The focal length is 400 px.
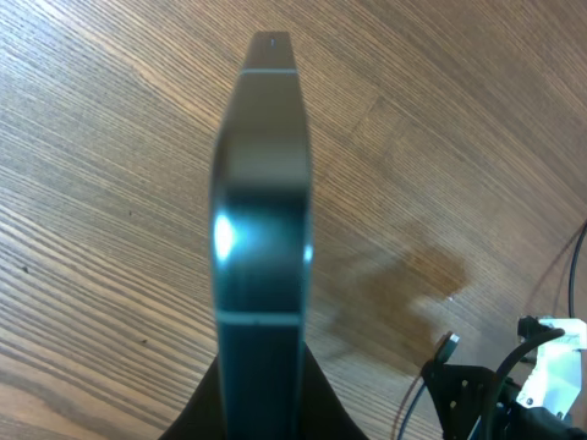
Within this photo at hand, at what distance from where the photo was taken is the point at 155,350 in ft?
1.03

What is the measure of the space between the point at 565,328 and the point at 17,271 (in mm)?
419

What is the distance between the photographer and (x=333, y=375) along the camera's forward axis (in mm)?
375

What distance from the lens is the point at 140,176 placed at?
28.2 centimetres

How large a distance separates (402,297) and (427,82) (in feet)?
0.63

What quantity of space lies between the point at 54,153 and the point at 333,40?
0.22 metres

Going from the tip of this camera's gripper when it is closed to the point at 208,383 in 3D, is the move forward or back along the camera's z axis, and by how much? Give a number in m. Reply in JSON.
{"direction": "back", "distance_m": 0.025}

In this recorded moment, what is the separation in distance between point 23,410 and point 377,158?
347 millimetres

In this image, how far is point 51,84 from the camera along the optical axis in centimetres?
25.2

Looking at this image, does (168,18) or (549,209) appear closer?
(168,18)

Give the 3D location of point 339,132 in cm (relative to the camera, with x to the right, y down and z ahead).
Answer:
(3.6, -7.1, 32.4)

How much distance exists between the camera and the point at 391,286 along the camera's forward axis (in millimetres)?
374

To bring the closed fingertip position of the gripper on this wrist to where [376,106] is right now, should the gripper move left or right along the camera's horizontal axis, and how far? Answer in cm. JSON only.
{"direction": "right", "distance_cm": 7.4}

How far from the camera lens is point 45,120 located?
10.03 inches

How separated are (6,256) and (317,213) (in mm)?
234

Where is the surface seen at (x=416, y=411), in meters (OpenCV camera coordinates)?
(0.127, 0.199, 0.419)

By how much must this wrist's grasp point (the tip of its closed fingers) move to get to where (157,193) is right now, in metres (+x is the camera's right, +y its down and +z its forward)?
(-0.094, -0.054, 0.193)

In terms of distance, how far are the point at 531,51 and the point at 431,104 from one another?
11.0cm

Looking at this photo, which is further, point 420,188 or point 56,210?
point 420,188

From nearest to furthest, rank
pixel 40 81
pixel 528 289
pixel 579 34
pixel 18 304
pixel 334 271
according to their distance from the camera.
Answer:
pixel 40 81 → pixel 18 304 → pixel 334 271 → pixel 579 34 → pixel 528 289

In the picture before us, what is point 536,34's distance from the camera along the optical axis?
0.36m

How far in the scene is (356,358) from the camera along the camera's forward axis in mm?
380

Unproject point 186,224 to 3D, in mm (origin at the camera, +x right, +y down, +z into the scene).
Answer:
(-82, 3, 300)

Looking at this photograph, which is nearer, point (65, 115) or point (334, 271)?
point (65, 115)

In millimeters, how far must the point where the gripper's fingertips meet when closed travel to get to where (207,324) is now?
243

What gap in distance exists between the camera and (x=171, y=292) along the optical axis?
0.31 meters

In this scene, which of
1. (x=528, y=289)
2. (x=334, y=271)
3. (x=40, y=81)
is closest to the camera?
(x=40, y=81)
